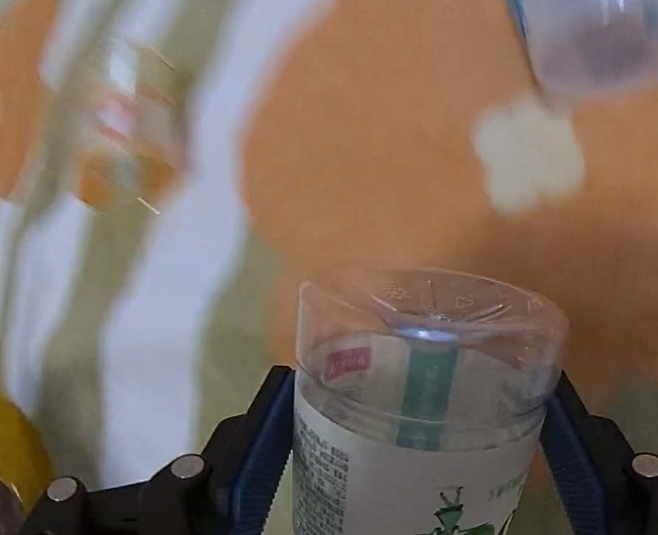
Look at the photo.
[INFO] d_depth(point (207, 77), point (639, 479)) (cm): 19.3
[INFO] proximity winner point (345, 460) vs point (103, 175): point (345, 460)
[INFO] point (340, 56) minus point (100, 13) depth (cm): -10.6
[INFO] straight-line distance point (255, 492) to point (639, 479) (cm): 7.4
